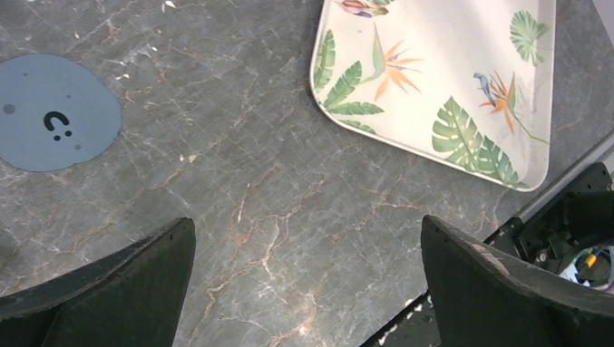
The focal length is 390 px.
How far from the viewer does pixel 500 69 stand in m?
0.455

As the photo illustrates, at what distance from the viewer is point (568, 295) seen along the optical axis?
0.241ft

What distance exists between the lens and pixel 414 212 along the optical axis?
385 mm

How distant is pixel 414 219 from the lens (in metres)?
0.383

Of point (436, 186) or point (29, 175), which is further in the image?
point (436, 186)

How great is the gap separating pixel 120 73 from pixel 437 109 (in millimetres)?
299

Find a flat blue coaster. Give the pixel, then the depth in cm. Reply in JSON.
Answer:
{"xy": [43, 112], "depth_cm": 27.0}

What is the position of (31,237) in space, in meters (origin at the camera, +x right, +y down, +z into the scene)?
(-0.182, 0.043, 0.258)

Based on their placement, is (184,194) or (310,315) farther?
(310,315)

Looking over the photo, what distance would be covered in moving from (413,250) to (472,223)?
0.278ft

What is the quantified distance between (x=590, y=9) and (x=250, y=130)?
1.839ft

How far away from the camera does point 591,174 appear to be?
0.494 m

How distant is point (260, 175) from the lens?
32.7 cm

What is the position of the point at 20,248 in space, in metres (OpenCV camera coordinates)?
(-0.187, 0.049, 0.255)

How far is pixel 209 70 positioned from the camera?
1.062ft

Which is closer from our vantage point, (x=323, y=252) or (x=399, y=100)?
(x=323, y=252)

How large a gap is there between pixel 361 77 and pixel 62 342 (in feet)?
1.128

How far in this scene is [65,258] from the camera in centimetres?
26.4
